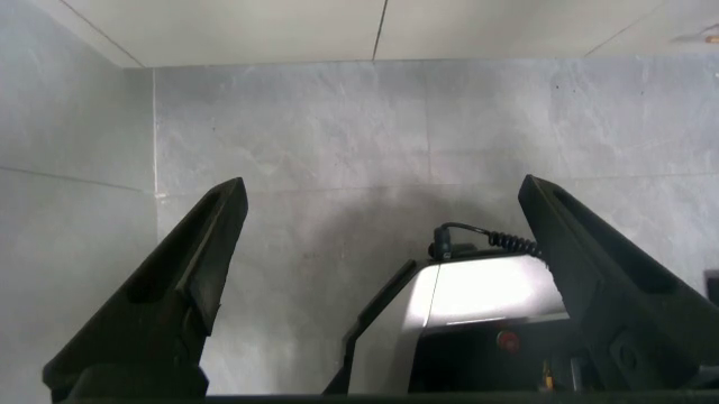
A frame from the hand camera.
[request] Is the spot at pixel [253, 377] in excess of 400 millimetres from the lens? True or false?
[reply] true
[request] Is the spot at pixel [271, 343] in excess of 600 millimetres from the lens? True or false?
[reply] true
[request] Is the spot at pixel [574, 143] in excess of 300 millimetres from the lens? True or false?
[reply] true
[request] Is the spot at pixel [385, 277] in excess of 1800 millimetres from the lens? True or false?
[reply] false
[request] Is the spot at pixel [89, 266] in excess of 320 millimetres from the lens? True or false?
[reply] true
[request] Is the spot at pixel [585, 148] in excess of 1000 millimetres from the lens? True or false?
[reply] false
